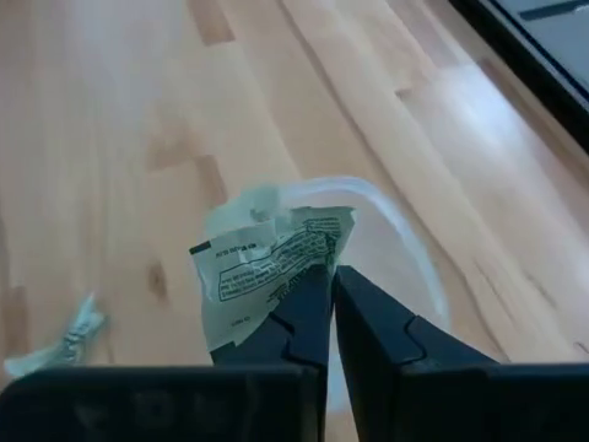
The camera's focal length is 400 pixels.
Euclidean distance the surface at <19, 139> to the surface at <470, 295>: 27.1 cm
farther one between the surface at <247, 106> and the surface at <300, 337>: the surface at <247, 106>
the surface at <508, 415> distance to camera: 3.7 cm
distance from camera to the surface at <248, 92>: 26.6 cm
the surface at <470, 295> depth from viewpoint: 20.5 cm
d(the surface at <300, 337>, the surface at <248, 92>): 22.6 cm
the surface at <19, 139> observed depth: 23.8 cm
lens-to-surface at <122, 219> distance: 21.6 cm
